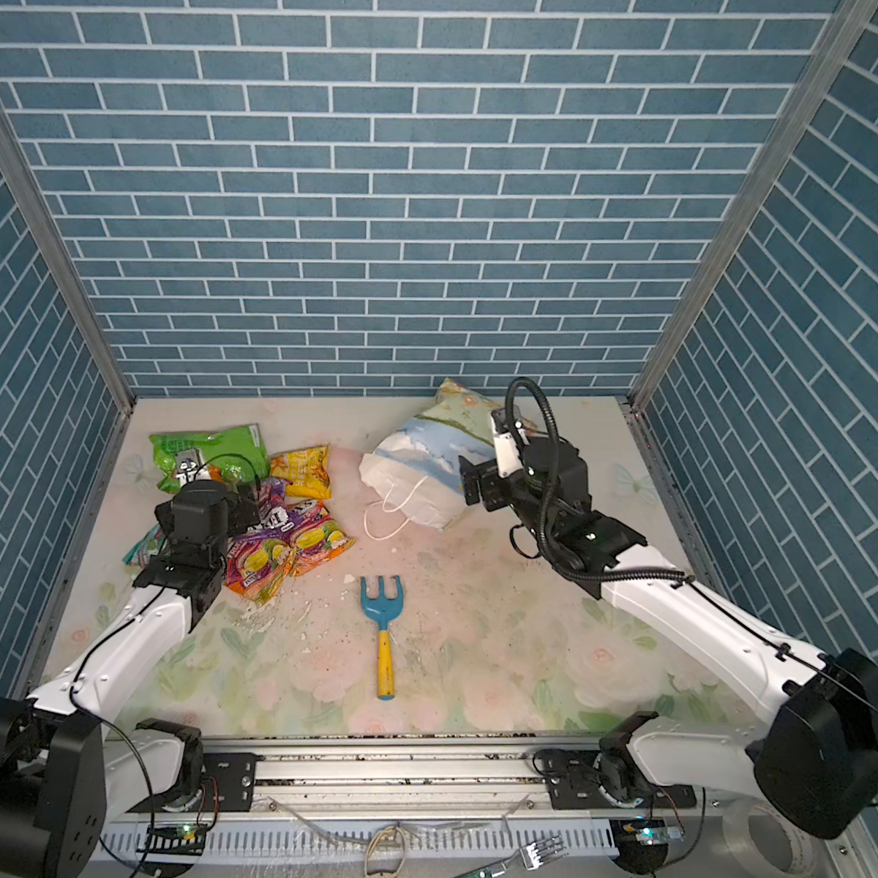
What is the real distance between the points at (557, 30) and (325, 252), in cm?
47.8
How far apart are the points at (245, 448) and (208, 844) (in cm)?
65.4
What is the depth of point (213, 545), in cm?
67.7
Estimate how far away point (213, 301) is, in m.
1.089
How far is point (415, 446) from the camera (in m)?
0.998
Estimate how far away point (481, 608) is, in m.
0.927
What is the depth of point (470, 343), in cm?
116.4
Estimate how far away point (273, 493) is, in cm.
97.4
